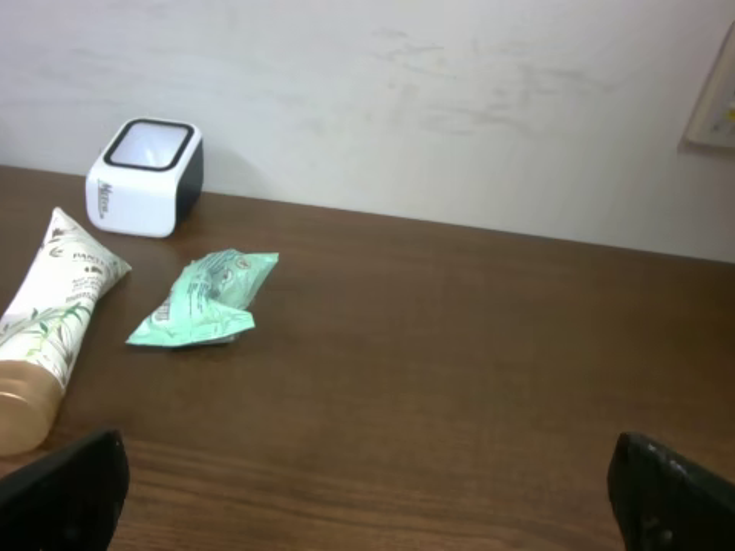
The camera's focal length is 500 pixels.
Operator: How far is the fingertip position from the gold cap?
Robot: approx. 26.4 centimetres
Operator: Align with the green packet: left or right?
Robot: left
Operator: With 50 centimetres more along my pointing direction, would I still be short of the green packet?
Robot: no
